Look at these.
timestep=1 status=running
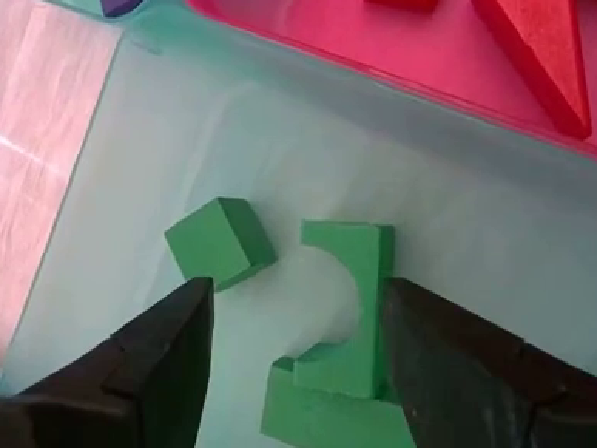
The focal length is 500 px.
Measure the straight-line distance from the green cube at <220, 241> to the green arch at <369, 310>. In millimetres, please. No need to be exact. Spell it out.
Sixty-three millimetres.
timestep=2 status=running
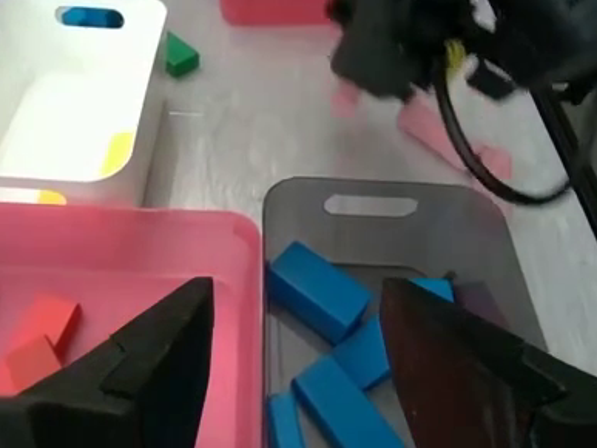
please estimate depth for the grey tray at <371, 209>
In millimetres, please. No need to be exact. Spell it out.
Three hundred thirty millimetres.
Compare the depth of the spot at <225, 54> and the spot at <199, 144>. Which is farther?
The spot at <225, 54>.
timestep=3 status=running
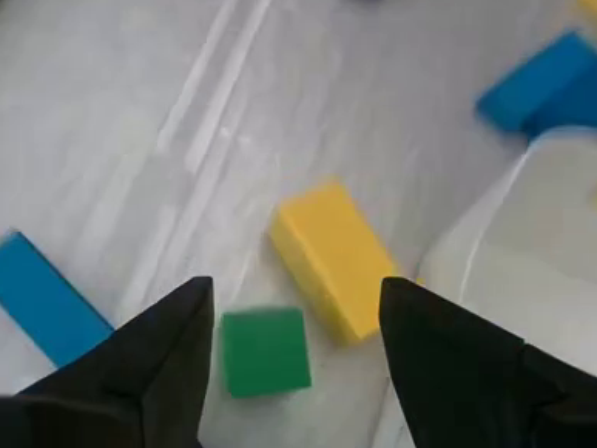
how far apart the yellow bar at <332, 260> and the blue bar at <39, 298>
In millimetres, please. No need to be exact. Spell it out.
One hundred fifteen millimetres.
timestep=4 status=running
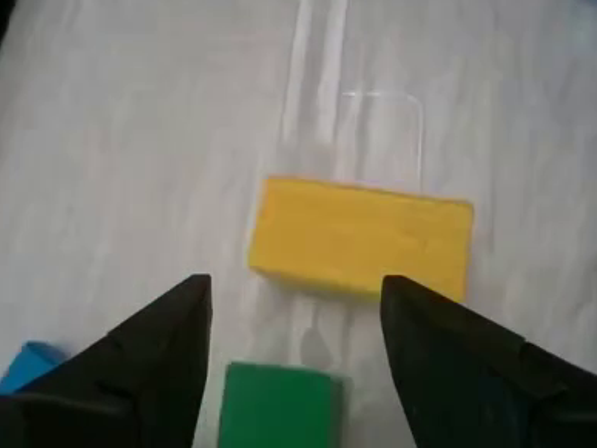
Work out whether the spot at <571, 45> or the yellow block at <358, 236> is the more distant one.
The spot at <571, 45>.
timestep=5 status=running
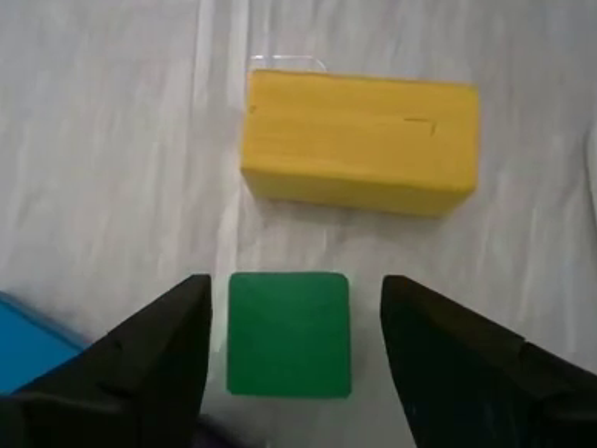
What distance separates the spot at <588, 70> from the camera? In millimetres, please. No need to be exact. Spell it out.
One hundred sixty-seven millimetres.
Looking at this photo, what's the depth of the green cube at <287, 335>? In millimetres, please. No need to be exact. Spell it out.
One hundred twenty-three millimetres.
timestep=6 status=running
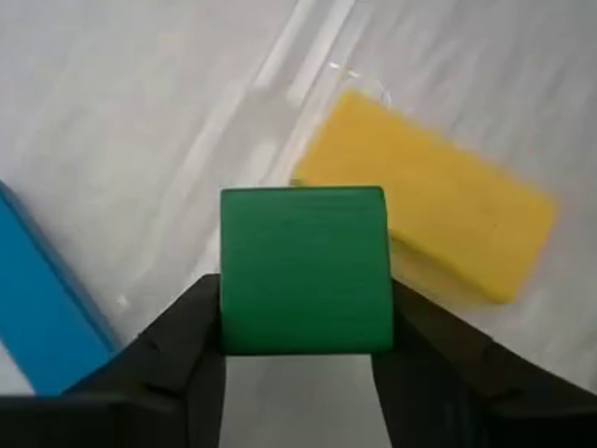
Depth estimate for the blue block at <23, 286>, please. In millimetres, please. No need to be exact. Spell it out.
One hundred twenty-nine millimetres.
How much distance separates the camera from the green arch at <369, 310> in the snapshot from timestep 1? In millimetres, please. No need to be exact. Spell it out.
One hundred eighty-four millimetres.
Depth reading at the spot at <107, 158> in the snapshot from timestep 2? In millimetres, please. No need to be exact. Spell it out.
Three hundred sixty-seven millimetres.
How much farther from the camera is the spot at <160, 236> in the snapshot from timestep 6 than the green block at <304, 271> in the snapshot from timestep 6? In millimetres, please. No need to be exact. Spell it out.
Sixty-five millimetres.
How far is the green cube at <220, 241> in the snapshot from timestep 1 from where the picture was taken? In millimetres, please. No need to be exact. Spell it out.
One hundred ninety-eight millimetres.
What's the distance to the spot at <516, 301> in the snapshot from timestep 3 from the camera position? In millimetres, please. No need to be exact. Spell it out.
Two hundred forty-one millimetres.
